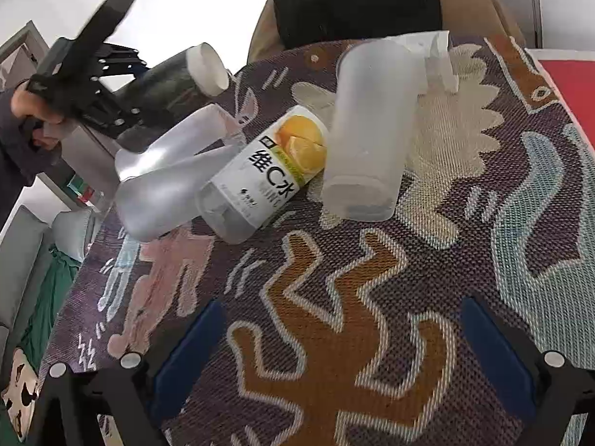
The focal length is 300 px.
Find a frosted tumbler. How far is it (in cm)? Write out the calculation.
Position in the image: (380, 77)
Edge pixels: (332, 124), (410, 135)
Size in pixels = √((410 - 332)² + (135 - 124)²) = 79 px
Real size ≈ 6.4 cm
Distance = focal length · real size / size in pixels = 300 · 6.4 / 79 = 24.3 cm
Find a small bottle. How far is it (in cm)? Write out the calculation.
Position in the image: (287, 154)
Edge pixels: (210, 227), (321, 121)
Size in pixels = √((321 - 210)² + (227 - 121)²) = 153 px
Real size ≈ 13.1 cm
Distance = focal length · real size / size in pixels = 300 · 13.1 / 153 = 25.7 cm
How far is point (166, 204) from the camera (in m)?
0.294
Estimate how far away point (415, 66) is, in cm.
24.3
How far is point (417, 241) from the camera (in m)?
0.203
